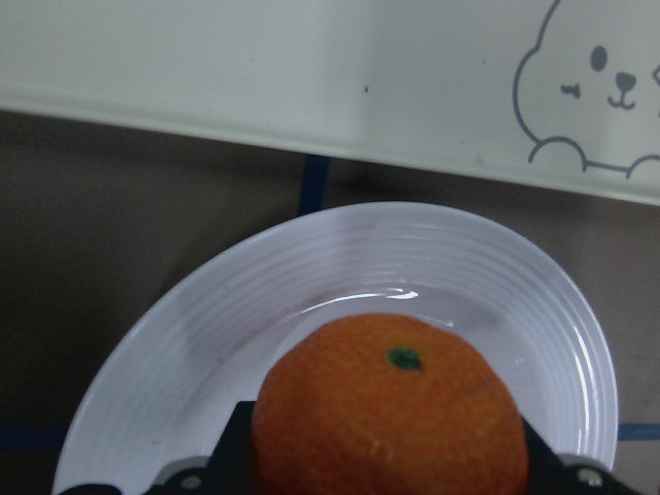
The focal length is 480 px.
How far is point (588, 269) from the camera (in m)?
0.227
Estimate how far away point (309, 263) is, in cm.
15.9
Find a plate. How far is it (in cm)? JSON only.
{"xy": [440, 265], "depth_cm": 17.4}
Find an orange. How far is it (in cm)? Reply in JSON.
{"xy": [384, 404], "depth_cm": 12.2}
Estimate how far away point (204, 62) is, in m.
0.162
